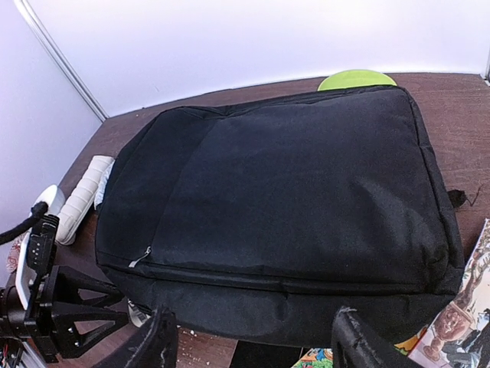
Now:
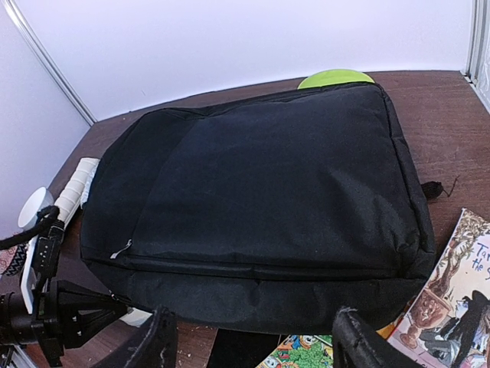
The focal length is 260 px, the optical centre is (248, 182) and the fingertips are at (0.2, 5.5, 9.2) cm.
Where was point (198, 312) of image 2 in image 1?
[223, 324]
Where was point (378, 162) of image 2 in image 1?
[408, 172]
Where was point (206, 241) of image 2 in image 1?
[231, 251]
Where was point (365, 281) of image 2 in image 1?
[395, 296]
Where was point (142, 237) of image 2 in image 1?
[162, 245]
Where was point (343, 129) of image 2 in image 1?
[372, 137]
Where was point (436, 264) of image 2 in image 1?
[460, 276]
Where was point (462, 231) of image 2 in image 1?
[485, 243]
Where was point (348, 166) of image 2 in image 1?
[379, 177]
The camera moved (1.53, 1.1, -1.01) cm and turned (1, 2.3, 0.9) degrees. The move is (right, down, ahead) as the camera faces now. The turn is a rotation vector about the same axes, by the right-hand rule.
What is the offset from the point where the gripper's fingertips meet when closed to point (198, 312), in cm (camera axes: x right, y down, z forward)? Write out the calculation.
Match in image 1: (223, 324)
Lens distortion: too large to triangulate
Depth by eye ≈ 19.8 cm
Right of the camera ≈ -4.2 cm
Down from the camera ≈ 10.9 cm
Offset = (right, down, depth) − fingertips = (-4.2, 10.9, 19.8) − (0.2, 5.5, 9.2) = (-4.4, 5.4, 10.6) cm
Would closing now pinch that exact spot? no
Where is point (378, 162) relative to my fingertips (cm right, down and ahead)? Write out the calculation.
Match in image 1: (408, 172)
Lens distortion: too large to triangulate
Depth by eye ≈ 21.4 cm
Right of the camera ≈ 11.7 cm
Down from the camera ≈ -1.8 cm
Offset = (right, down, depth) − fingertips = (11.7, -1.8, 21.4) − (0.2, 5.5, 9.2) = (11.5, -7.3, 12.2) cm
Would closing now pinch that exact spot? no
